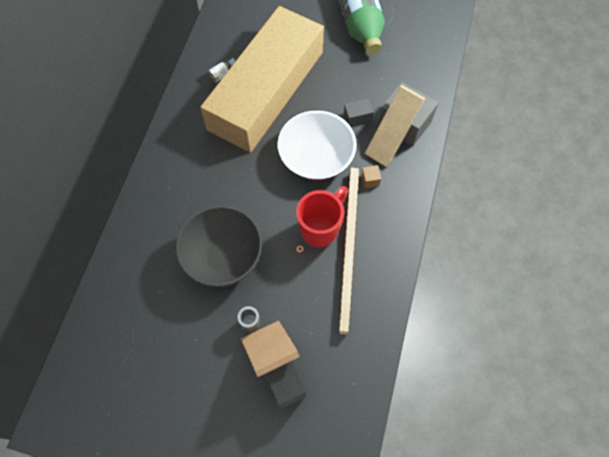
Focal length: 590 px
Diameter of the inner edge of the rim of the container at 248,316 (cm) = 2.4
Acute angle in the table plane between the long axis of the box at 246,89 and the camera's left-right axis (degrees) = 60
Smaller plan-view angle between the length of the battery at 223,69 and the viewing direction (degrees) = 52
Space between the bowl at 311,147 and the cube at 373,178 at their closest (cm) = 2.4
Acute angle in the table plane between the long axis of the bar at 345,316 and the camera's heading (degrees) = 6
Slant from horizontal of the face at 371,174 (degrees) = 1
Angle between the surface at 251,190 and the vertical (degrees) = 90
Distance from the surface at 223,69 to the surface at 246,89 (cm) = 10.5
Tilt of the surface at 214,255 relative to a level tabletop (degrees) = 0
